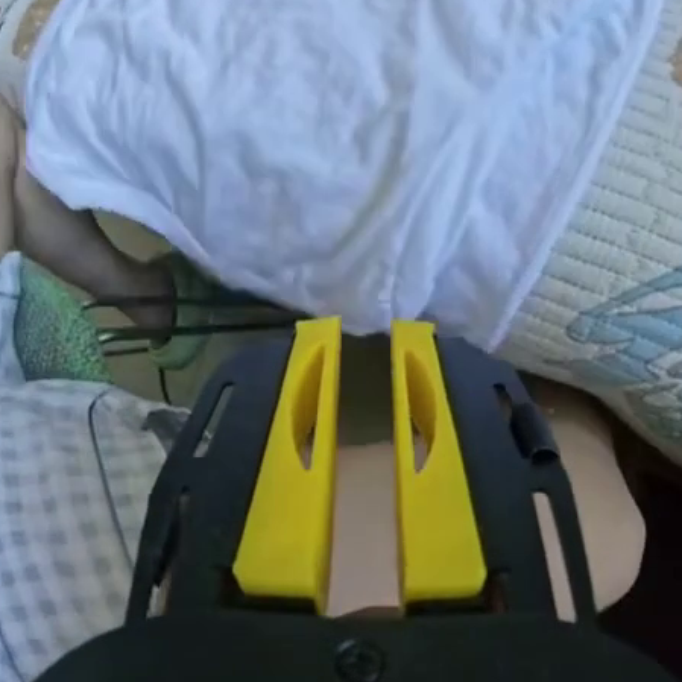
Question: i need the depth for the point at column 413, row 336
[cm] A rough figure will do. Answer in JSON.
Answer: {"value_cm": 11}

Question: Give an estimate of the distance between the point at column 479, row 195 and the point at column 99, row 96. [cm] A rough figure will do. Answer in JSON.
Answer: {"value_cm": 30}

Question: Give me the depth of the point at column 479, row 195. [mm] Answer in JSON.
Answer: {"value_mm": 183}

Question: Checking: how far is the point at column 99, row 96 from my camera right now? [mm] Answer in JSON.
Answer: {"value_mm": 275}

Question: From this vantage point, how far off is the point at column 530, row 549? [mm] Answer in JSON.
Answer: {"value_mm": 61}

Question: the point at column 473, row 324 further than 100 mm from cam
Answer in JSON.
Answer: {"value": true}

